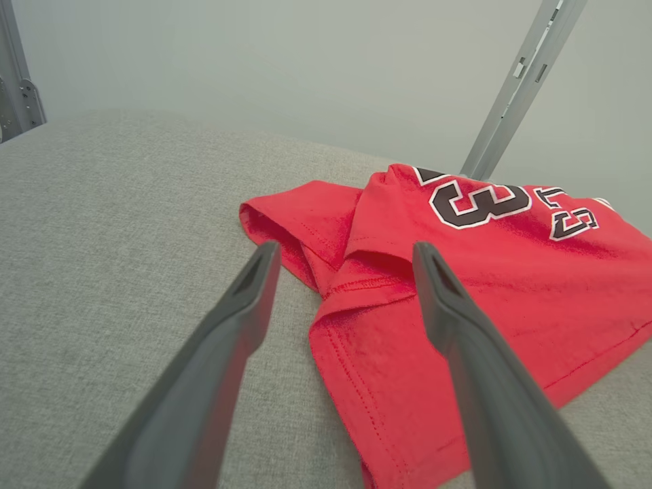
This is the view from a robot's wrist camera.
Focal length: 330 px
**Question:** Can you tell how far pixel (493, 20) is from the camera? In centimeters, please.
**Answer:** 56.8 cm

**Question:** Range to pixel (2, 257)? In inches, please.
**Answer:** 7.8 in

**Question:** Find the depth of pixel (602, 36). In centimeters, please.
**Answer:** 57.0 cm

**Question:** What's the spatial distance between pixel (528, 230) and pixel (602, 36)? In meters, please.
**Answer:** 0.603 m

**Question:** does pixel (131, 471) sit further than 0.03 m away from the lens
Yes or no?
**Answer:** Yes

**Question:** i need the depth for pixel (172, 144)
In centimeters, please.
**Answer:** 33.7 cm

